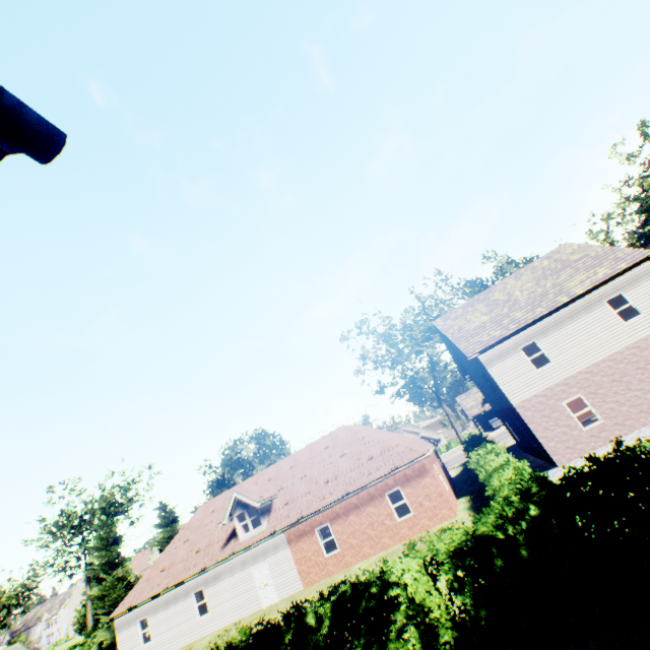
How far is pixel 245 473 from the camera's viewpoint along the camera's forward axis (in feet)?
120

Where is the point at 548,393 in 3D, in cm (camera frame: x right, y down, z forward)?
(1222, 374, 1773)

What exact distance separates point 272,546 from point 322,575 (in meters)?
3.58

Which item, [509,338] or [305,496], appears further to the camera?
[305,496]

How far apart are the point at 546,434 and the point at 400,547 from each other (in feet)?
32.4

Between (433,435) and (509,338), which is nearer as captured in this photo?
(509,338)

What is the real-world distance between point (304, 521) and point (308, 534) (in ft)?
2.48

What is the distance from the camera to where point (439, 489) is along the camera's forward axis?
18.4 m

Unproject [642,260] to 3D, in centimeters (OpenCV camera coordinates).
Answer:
(1706, -347, 1747)

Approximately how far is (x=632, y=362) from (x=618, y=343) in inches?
42.3

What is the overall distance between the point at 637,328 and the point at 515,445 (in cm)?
1687

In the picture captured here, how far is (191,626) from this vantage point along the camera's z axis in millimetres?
21266

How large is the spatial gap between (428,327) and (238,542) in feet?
87.1

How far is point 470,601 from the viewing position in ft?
21.5

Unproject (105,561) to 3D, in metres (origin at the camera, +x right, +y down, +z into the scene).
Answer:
(-18.22, 19.57, 26.94)

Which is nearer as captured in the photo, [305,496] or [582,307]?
[582,307]

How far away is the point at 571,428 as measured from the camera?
55.7 feet

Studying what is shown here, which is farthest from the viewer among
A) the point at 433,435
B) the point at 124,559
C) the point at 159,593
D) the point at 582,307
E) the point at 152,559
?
the point at 152,559

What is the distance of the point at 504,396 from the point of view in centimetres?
1905

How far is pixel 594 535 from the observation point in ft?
21.2

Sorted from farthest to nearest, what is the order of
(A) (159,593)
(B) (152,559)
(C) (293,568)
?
(B) (152,559)
(A) (159,593)
(C) (293,568)

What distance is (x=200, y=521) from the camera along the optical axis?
2680 centimetres

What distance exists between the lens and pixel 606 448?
15.7 meters
